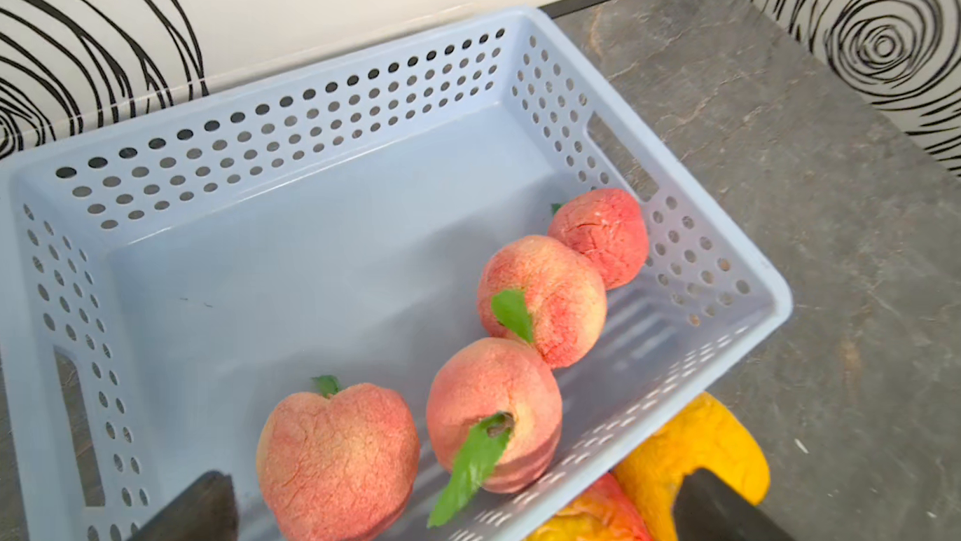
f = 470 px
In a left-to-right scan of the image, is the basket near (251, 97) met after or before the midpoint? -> before
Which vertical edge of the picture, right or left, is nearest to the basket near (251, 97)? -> left
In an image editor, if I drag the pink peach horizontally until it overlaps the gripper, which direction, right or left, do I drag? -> right
